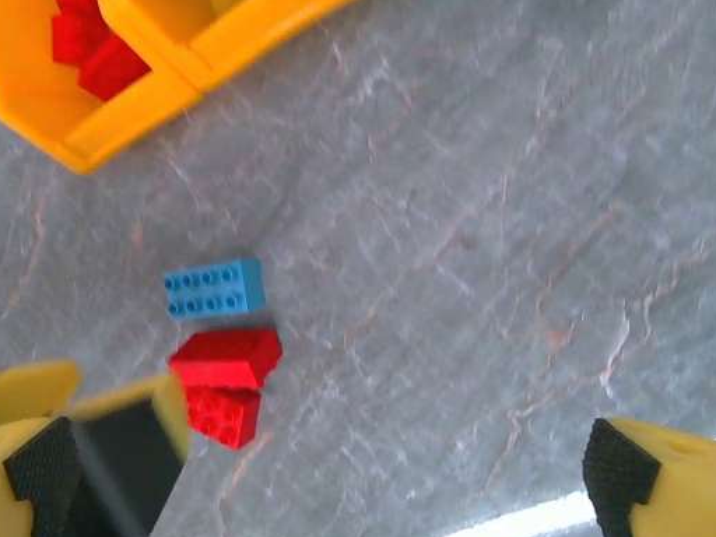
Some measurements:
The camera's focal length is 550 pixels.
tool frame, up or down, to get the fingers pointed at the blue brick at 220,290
Down
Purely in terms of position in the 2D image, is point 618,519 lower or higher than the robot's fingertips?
Lower
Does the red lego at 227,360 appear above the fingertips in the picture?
Yes
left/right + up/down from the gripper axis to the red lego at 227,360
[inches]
Left 2.3 in / down 5.2 in
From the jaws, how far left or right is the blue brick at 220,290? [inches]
Left 2.6 in
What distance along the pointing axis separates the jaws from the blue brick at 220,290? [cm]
22.1 cm
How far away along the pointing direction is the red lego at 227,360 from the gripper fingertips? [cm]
18.8 cm
